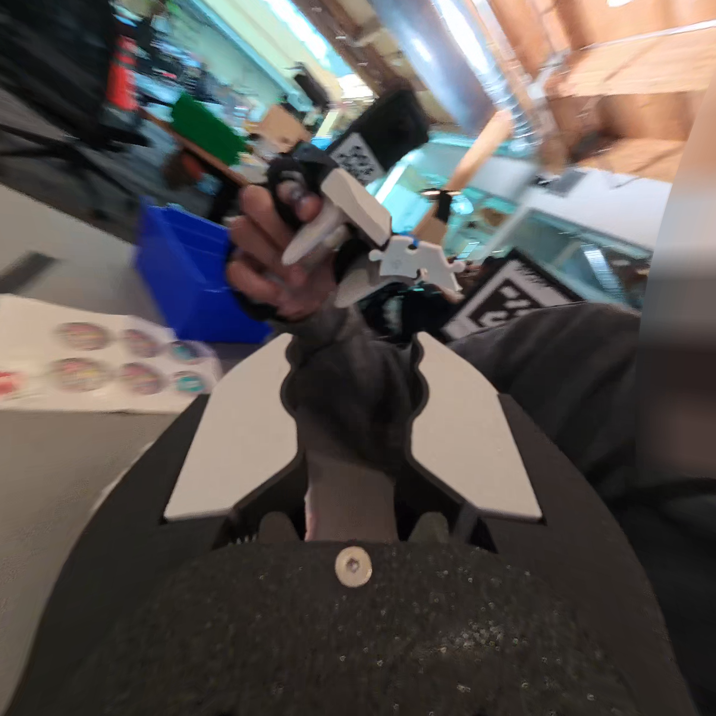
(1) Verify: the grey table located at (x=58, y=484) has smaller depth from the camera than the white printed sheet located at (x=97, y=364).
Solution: Yes
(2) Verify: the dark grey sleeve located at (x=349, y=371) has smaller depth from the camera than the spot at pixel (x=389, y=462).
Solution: Yes
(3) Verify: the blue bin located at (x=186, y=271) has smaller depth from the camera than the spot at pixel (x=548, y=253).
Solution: Yes
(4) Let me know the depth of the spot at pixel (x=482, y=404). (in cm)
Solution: 8.7
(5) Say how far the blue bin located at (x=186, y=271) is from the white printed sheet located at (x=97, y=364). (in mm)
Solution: 142
